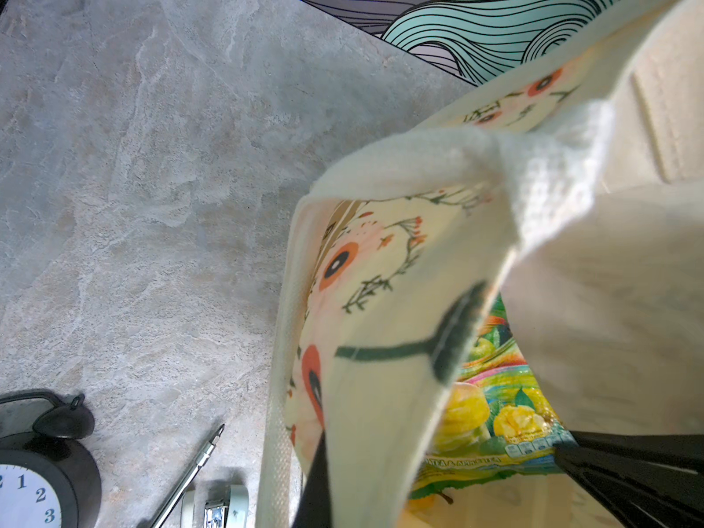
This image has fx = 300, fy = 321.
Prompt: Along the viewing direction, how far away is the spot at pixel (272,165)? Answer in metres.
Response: The depth is 0.347 metres.

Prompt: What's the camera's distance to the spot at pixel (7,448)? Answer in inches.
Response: Roughly 7.2 inches from the viewpoint.

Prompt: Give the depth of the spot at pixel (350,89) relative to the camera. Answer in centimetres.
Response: Roughly 42.2 centimetres from the viewpoint.

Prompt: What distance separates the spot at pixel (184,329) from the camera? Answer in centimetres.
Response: Approximately 27.2 centimetres.

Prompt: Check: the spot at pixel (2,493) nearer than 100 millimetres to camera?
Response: No

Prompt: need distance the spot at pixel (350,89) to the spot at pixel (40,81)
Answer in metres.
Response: Somewhere around 0.340 metres.

